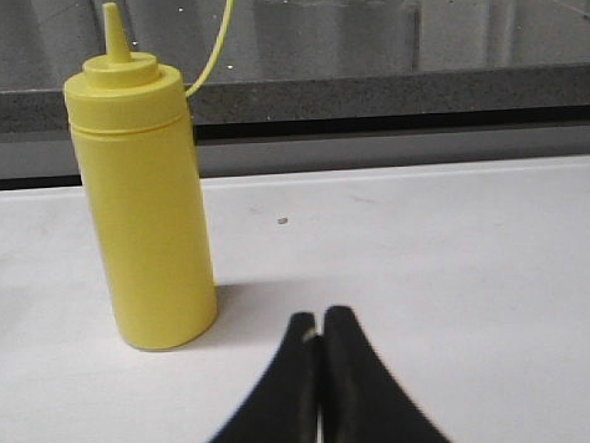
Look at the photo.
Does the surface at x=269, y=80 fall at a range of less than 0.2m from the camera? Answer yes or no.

no

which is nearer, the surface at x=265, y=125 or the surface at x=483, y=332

the surface at x=483, y=332

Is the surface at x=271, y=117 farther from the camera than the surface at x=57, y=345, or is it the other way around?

the surface at x=271, y=117

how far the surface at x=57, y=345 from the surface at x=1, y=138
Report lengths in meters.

0.261m

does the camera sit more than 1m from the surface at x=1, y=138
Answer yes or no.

no

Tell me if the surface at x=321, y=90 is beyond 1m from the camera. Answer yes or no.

no

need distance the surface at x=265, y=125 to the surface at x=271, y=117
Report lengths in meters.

0.034m

